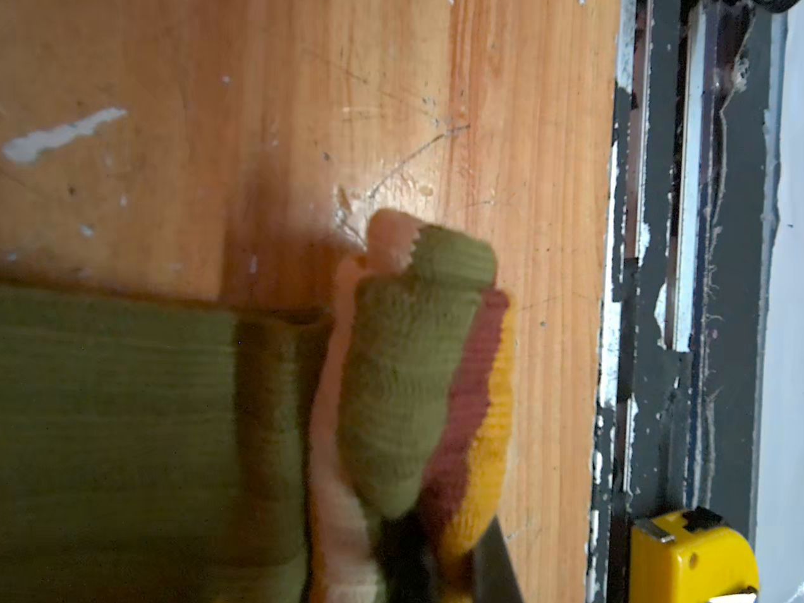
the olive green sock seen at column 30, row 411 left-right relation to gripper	left
